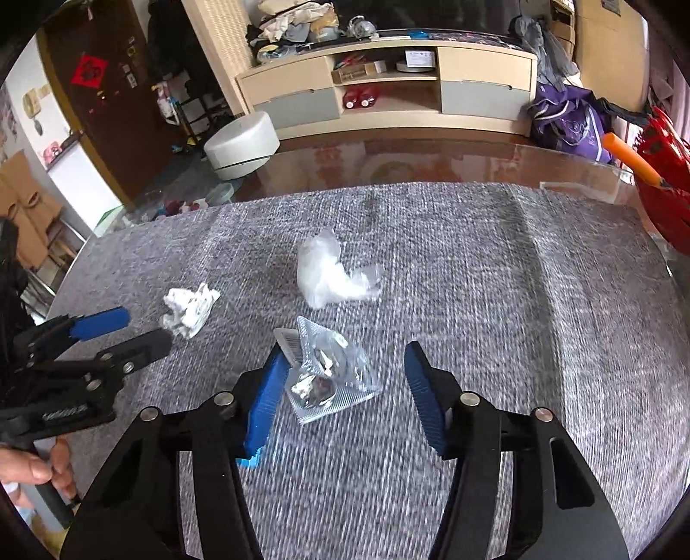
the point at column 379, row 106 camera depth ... 114.9 cm
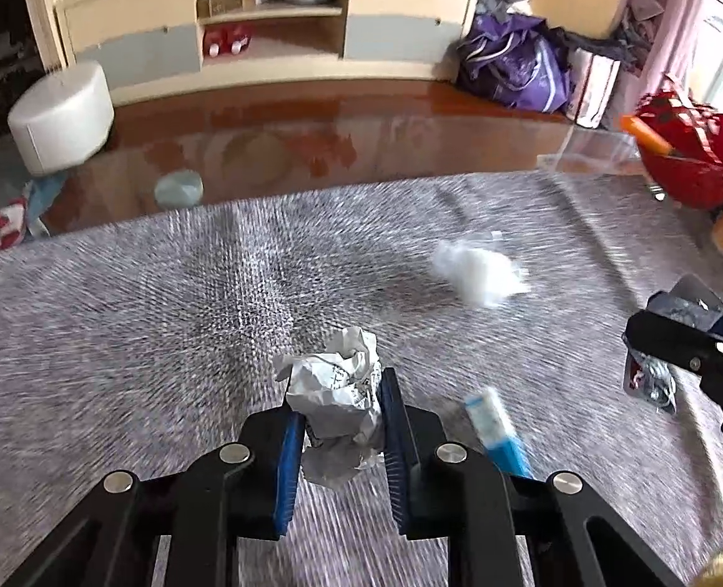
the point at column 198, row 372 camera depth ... 20.6 cm
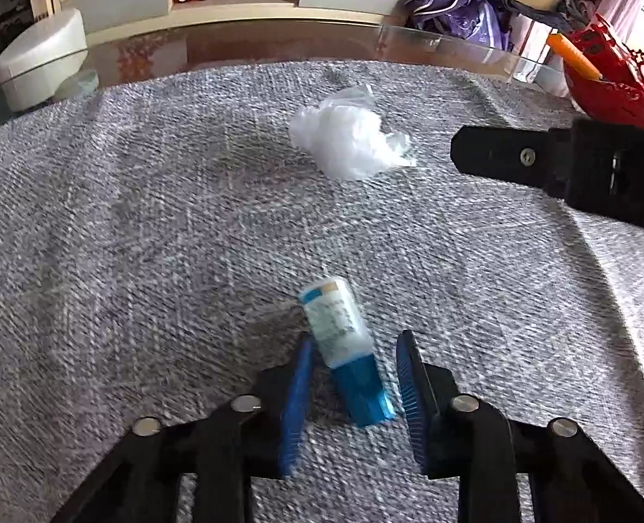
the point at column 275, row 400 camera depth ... 8.1 cm
